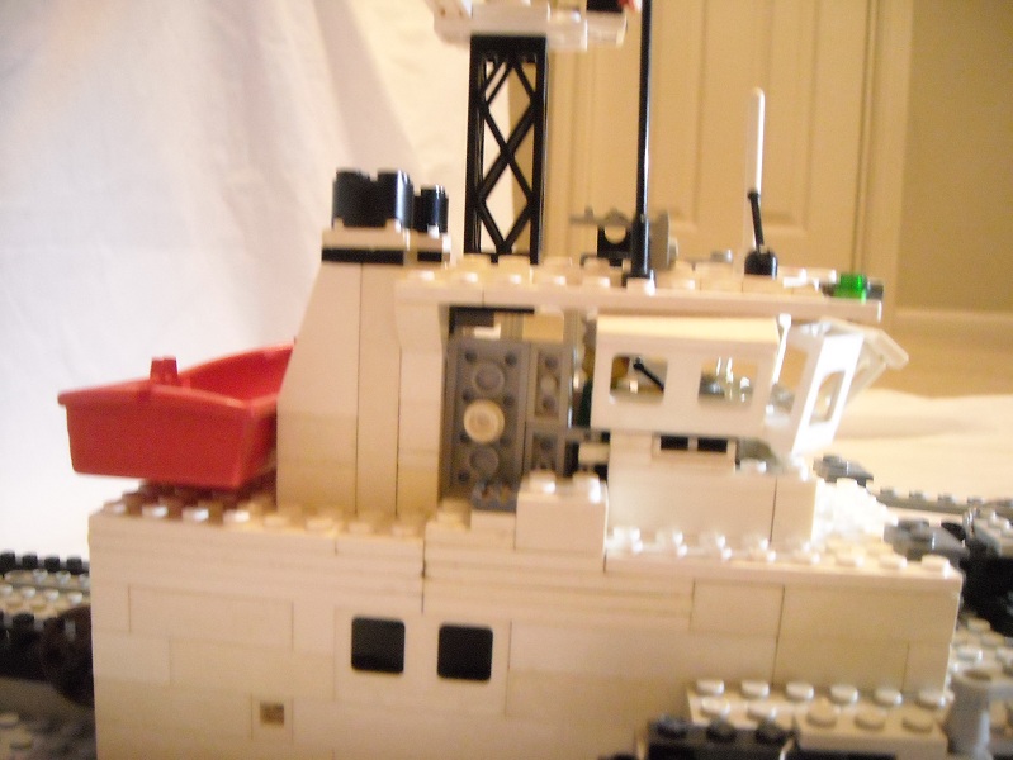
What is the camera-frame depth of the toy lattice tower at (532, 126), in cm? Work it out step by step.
Edge pixels: (504, 35), (496, 259)
Real size across the view ≈ 4.9 cm
Apparent size = √((504 - 496)² + (259 - 35)²) = 224 px
Focal length ≈ 1020 px
Distance = focal length × real size / apparent size = 1020 × 4.9 / 224 = 22.3 cm
